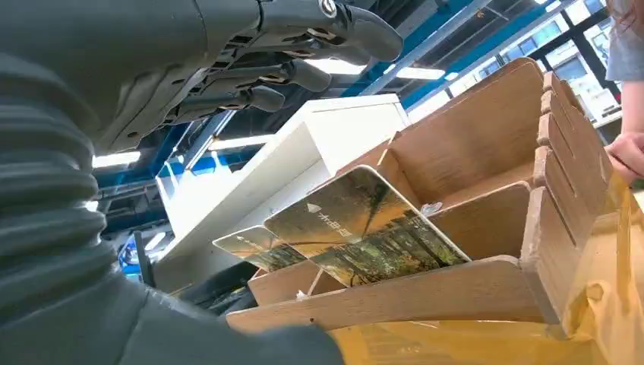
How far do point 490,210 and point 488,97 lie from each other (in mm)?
105

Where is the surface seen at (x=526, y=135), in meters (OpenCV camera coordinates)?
(0.108, -0.029, 0.178)

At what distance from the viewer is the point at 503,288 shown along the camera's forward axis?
83 millimetres

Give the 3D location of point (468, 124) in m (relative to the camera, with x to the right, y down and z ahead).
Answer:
(0.083, -0.038, 0.195)

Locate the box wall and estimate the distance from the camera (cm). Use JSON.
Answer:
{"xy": [470, 144], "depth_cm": 19.7}

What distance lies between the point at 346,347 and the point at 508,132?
144 millimetres

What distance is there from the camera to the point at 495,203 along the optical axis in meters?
0.104

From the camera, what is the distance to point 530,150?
17.9cm

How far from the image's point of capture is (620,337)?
0.083 m

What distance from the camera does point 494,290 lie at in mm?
85

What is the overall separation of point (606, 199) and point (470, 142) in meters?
0.075

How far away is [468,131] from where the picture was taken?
0.642 feet

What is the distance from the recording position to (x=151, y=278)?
102.1 cm

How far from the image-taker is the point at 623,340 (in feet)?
0.274
